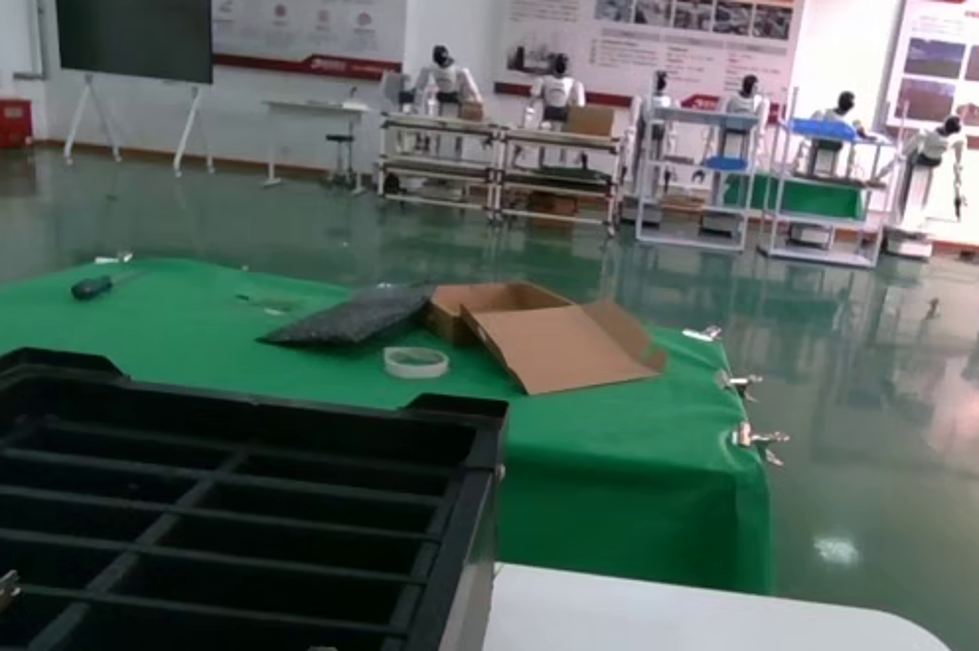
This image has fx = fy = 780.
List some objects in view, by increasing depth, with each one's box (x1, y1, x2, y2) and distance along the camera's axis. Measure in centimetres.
- metal clamp: [730, 422, 790, 466], 99.7 cm
- clear tape roll: [383, 347, 450, 381], 108.8 cm
- open cardboard box: [428, 282, 667, 395], 118.2 cm
- black screwdriver: [71, 270, 142, 302], 123.1 cm
- white humanoid robot: [878, 114, 967, 260], 650.2 cm
- white humanoid robot: [795, 91, 870, 176], 656.6 cm
- white humanoid robot: [523, 53, 586, 132], 663.5 cm
- white humanoid robot: [622, 71, 677, 225], 674.3 cm
- white humanoid robot: [414, 45, 482, 158], 681.4 cm

